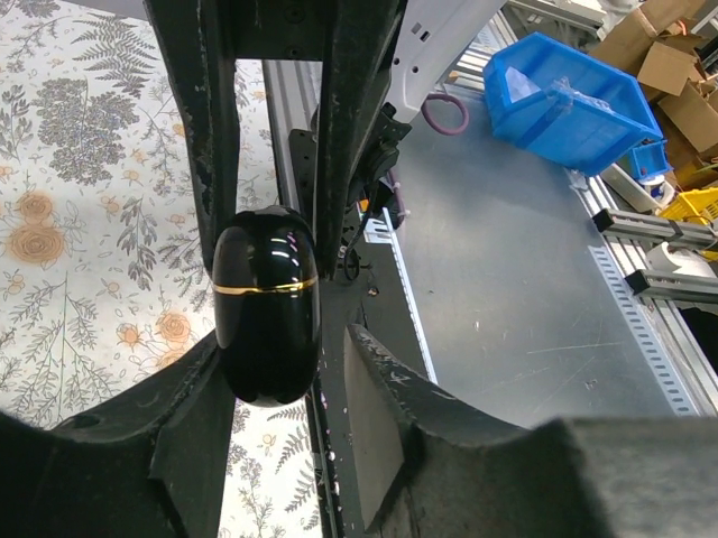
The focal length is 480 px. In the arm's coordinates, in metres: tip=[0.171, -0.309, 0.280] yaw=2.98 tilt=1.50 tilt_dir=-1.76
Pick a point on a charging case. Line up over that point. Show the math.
Charging case: at (264, 252)
Where the gripper would land: (290, 334)
Gap right in the picture: about -0.022 m
Gap up in the picture: about -0.011 m, ignoring height (the point only appears above the landing spot because of the viewpoint)
Picture right, in the arm's axes = (cos(yaw), sin(yaw)) = (cos(2.98), sin(2.98)) = (-0.987, 0.161)
Picture up, in the arm's axes = (-sin(yaw), cos(yaw)) = (-0.161, -0.987)
Move = gap right * picture right + gap up * picture up = -0.022 * (-0.987, 0.161) + (-0.011) * (-0.161, -0.987) = (0.023, 0.007) m
Goal = tip + move = (0.171, -0.309) + (0.023, 0.007) = (0.194, -0.302) m
Distance to move = sqrt(0.023^2 + 0.007^2) = 0.024 m
Lined up already (within 0.02 m)? 0.024 >= 0.02, so no
